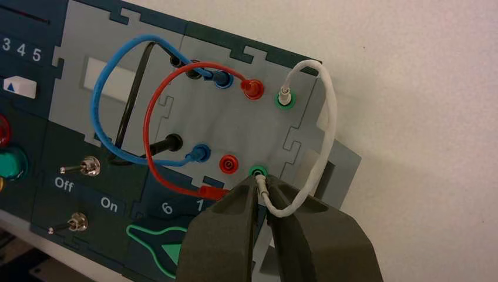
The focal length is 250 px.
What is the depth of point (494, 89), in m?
0.219
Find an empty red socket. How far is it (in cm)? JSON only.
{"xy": [228, 164], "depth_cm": 18.3}
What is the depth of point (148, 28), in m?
0.181
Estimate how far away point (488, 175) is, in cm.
22.8
